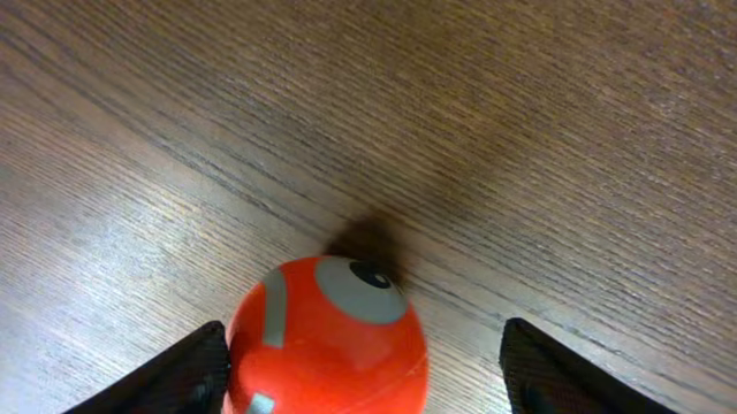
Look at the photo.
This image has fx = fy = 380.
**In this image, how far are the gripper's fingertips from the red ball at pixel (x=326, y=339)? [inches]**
The separation between the fingertips and the red ball at pixel (x=326, y=339) measures 0.6 inches.

